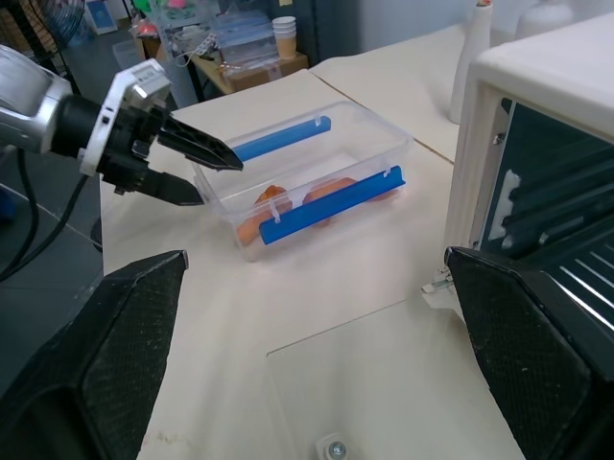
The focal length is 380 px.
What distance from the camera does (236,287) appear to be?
13.21 inches

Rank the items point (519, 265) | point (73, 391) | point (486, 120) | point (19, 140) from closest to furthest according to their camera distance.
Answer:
point (73, 391) → point (519, 265) → point (486, 120) → point (19, 140)

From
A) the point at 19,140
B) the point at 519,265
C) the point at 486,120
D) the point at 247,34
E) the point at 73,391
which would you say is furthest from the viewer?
the point at 247,34

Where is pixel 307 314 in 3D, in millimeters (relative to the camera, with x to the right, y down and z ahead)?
(7, 70, 305)

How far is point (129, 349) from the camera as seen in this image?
0.07m

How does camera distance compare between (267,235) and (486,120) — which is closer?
(486,120)

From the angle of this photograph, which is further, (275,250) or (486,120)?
(275,250)

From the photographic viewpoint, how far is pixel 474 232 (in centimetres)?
23.6

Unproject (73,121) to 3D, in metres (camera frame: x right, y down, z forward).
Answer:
(-0.171, -0.081, 0.285)

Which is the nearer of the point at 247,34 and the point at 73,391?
the point at 73,391

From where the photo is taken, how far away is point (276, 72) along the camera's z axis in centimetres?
104.8

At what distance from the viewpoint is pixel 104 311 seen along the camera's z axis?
0.213 ft

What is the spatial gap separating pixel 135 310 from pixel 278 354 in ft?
0.74

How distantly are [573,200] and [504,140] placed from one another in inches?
3.70

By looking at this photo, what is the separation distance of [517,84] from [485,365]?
0.14m

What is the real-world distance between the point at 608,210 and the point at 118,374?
1.073 ft

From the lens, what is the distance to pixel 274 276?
339mm

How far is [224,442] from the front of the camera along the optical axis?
0.24 meters

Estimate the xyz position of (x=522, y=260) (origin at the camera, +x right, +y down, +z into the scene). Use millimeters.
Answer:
(158, 23, 265)

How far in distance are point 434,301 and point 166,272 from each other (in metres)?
0.21

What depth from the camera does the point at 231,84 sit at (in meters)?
1.02

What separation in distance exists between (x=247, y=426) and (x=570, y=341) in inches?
8.99

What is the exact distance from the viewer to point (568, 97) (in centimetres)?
14.9
